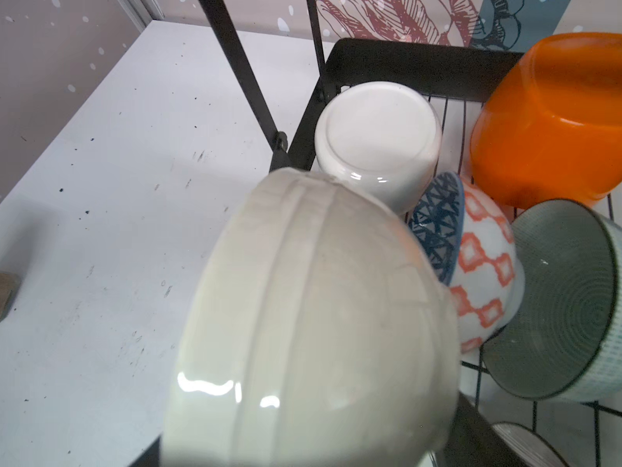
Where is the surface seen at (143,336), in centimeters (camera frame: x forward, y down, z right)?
(26.3, 9.1, -15.8)

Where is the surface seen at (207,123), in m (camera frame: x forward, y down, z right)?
(0.352, -0.134, -0.133)

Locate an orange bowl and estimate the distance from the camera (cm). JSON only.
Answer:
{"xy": [572, 118], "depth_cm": 14.9}

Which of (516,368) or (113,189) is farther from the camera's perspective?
(113,189)

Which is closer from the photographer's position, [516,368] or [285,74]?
[516,368]

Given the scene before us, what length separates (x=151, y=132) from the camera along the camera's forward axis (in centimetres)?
36.5

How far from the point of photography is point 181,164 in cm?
33.4

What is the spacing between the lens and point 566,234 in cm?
14.3

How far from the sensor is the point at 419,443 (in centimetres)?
5.9

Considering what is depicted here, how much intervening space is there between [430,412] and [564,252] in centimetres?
15.4

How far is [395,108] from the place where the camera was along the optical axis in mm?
208

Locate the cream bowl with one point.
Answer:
(310, 322)

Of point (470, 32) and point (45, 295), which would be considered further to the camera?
point (470, 32)

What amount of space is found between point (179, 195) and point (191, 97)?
14.9 cm

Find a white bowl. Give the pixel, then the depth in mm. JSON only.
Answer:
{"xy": [378, 142], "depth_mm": 200}

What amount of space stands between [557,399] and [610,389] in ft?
0.071

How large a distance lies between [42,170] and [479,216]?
508mm

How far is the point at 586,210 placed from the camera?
0.126 m

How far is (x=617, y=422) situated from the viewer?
0.157 m

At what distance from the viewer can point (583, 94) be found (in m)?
0.153
